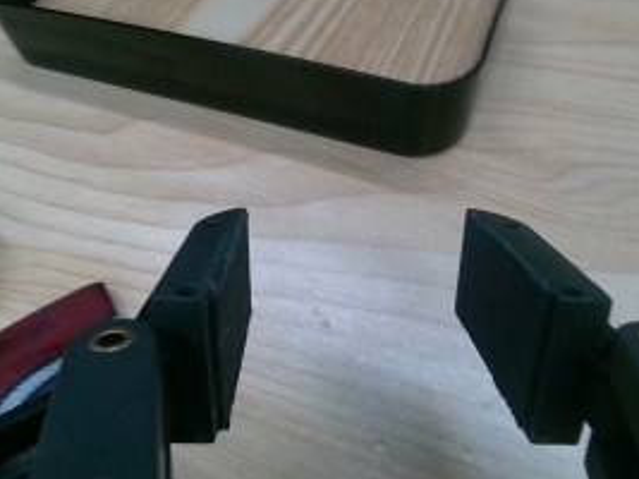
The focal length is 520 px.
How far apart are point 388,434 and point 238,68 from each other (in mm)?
120

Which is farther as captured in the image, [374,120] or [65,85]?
[65,85]

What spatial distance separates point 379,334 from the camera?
0.458ft

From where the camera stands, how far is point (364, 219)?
0.160 m

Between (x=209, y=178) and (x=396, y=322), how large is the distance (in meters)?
0.079

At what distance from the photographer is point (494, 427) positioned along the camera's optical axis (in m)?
0.124

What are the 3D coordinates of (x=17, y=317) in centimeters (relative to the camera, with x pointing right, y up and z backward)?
(-8.9, -2.3, -15.1)

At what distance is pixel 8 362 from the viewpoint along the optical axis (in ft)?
0.419

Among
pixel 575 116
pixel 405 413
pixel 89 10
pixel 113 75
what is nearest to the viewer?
pixel 405 413

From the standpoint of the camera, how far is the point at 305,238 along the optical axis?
0.158 metres

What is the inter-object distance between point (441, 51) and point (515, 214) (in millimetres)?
69

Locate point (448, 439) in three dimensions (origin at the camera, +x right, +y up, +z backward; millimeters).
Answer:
(30, -47, -124)

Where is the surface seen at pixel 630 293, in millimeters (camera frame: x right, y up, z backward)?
(84, -14, -141)

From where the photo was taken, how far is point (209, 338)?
7.3cm

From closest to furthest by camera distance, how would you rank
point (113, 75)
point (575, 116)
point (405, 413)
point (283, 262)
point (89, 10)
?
point (405, 413)
point (283, 262)
point (575, 116)
point (113, 75)
point (89, 10)

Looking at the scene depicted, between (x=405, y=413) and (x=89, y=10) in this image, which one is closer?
(x=405, y=413)

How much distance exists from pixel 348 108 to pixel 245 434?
3.92 inches

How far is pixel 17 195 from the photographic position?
7.01 inches

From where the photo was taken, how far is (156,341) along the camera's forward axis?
0.225 feet

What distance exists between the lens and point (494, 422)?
12.5 cm

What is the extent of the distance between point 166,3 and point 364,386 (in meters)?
0.180

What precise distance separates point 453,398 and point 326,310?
0.131ft

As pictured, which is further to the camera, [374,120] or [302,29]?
[302,29]
